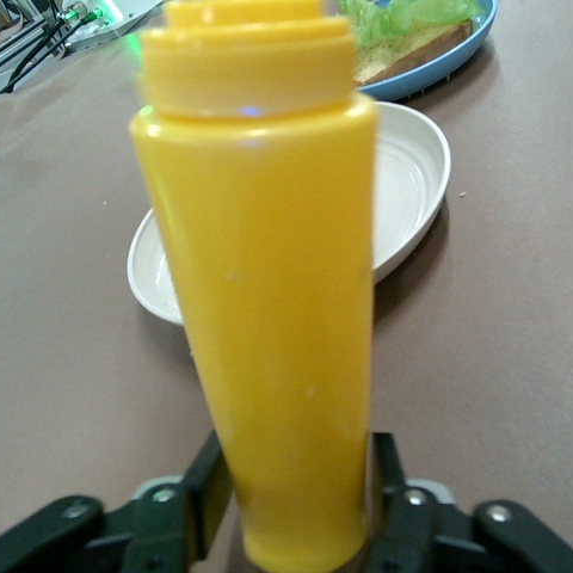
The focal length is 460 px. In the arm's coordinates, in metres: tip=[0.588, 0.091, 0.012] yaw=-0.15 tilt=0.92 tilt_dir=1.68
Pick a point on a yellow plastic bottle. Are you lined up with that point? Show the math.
Yellow plastic bottle: at (253, 134)
Going straight down, the gripper lands at: (321, 474)
Error right in the picture ≈ 0.037 m, ignoring height (the point only appears left of the landing spot because of the viewpoint)
Error up in the picture ≈ 0.001 m
Picture right, in the arm's axes = (cos(yaw), sin(yaw)) = (cos(-0.15), sin(-0.15)) = (0.989, -0.149)
Picture up, in the arm's axes = (-sin(yaw), cos(yaw)) = (0.149, 0.989)
Move = error right · picture right + error up · picture up = 0.037 · (0.989, -0.149) + 0.001 · (0.149, 0.989) = (0.037, -0.005) m
Target = tip + move = (0.588, 0.091) + (0.037, -0.005) = (0.625, 0.086) m
Distance to move = √(0.037² + (-0.005)²) = 0.037 m
Lined up (within 0.02 m)? 0.037 ≥ 0.02, so no
